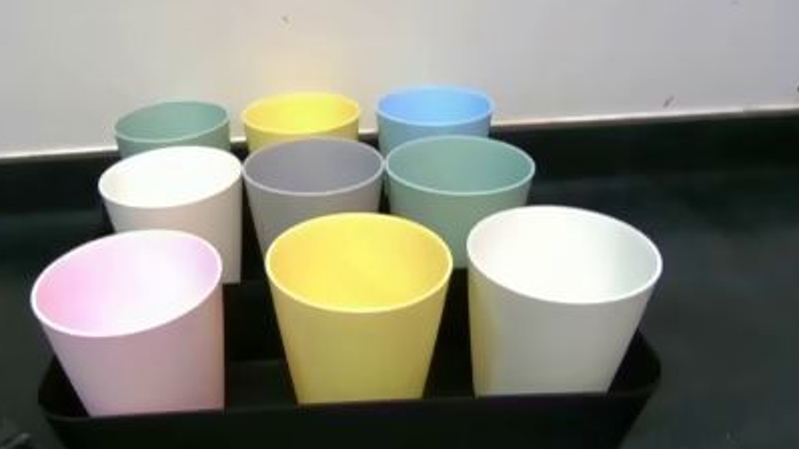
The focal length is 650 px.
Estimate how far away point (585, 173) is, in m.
0.498
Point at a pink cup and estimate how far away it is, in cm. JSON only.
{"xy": [129, 305], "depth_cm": 29.6}
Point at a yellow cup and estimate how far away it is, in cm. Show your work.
Position in the image: (359, 265)
Edges: (357, 212), (365, 399)
Size in the image = √((365 - 357)² + (399 - 212)²) = 187 px
Actual size ≈ 8.3 cm
Depth = focal length × actual size / size in the image = 650 × 8.3 / 187 = 28.9 cm
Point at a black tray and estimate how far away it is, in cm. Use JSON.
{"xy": [271, 431], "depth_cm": 26.7}
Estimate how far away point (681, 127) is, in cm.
48.5
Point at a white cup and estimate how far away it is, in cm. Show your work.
Position in the image: (563, 265)
Edges: (563, 208), (568, 392)
Size in the image = √((568 - 563)² + (392 - 208)²) = 184 px
Actual size ≈ 8.2 cm
Depth = focal length × actual size / size in the image = 650 × 8.2 / 184 = 29.0 cm
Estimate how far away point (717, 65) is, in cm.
47.8
